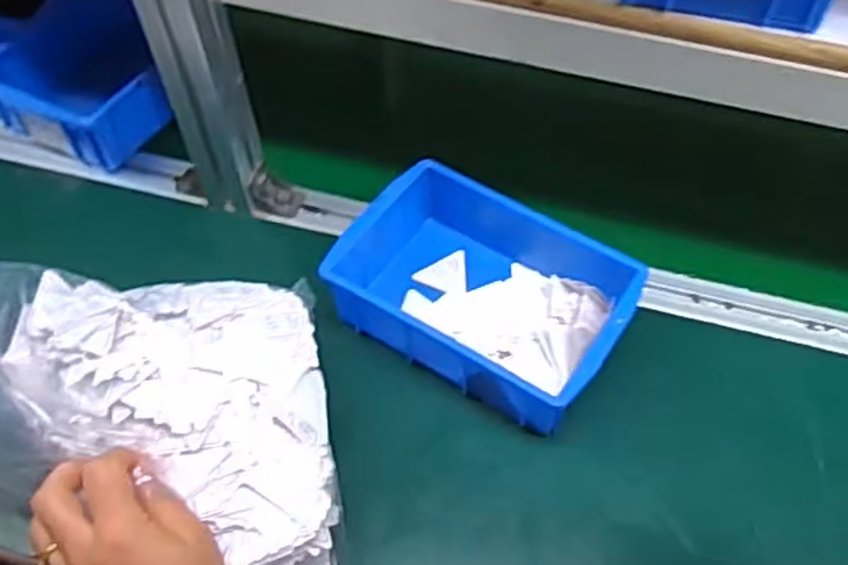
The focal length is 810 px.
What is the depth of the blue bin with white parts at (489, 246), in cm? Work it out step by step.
Edges: (356, 218), (604, 364)
Actual span ~ 21.4 cm
Apparent span = sqrt((604 - 356)**2 + (364 - 218)**2) = 288 px
Distance from the camera = focal length * actual span / apparent span = 810 * 21.4 / 288 = 60.2 cm
